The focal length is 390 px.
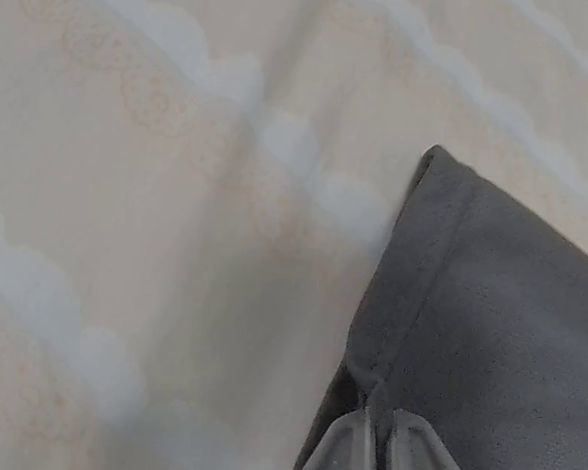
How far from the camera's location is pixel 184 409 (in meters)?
0.094

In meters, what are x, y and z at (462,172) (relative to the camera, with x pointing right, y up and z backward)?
(0.055, 0.021, -0.121)

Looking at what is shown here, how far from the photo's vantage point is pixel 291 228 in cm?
11.0

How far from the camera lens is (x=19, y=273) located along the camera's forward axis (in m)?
0.092

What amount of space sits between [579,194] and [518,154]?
3.7 centimetres

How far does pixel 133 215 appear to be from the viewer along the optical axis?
0.102 m

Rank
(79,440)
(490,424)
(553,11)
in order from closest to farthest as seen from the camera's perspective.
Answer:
(79,440), (490,424), (553,11)

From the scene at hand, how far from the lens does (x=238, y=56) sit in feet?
0.389

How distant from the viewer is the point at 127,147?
10.5 cm

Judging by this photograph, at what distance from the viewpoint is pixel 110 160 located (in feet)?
0.339

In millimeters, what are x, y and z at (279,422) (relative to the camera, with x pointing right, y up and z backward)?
(-5, -48, -98)

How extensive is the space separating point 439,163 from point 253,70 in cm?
6.7

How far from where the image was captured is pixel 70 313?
9.3 centimetres

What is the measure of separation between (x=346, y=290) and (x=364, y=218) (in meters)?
0.022

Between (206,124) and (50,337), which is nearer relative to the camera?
(50,337)

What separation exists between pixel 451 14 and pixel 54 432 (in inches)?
7.91

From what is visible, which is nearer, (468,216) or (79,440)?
(79,440)

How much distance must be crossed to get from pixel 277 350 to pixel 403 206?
0.056 metres

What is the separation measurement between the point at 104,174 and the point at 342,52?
86mm

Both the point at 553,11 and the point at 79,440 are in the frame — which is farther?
the point at 553,11

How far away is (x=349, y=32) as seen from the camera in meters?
0.131

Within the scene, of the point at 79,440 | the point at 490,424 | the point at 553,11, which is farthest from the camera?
the point at 553,11

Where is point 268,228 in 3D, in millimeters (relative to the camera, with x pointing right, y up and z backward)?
(-7, 2, -109)
